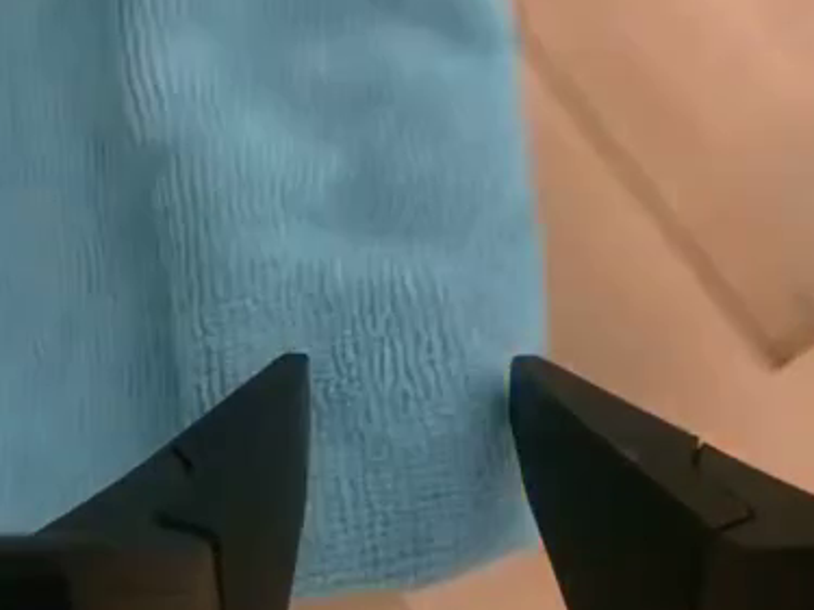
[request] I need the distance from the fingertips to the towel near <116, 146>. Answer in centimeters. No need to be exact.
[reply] Approximately 9 centimetres
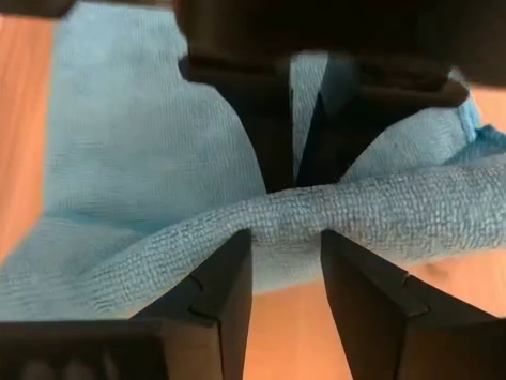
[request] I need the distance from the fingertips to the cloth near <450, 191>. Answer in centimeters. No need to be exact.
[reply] Approximately 6 centimetres
